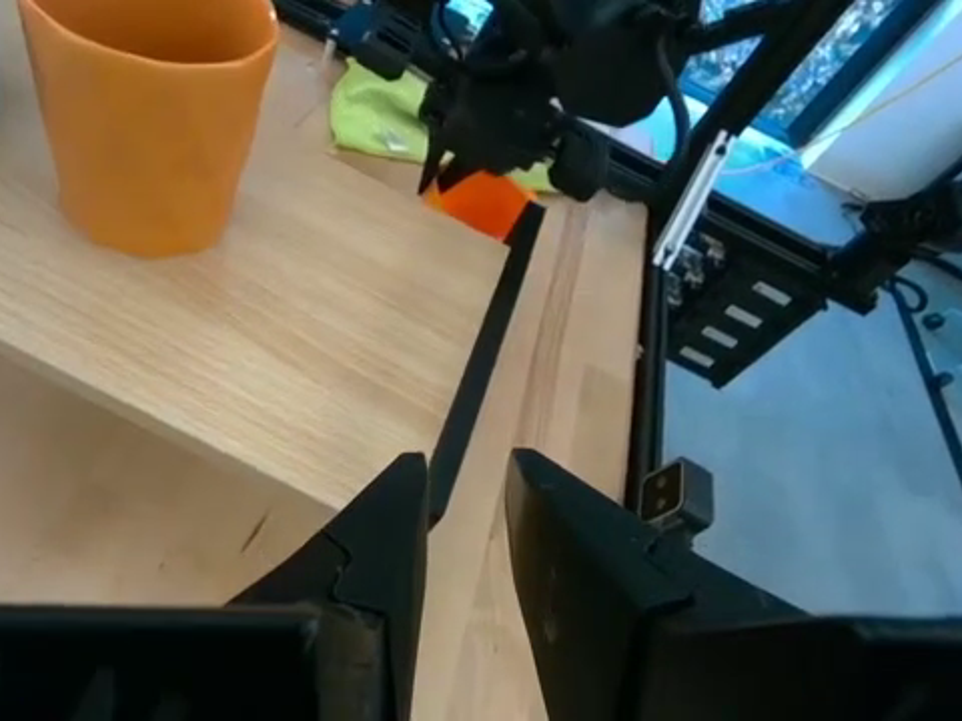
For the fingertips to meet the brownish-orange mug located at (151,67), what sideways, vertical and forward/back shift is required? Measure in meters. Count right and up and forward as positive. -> (-0.087, +0.075, +0.130)
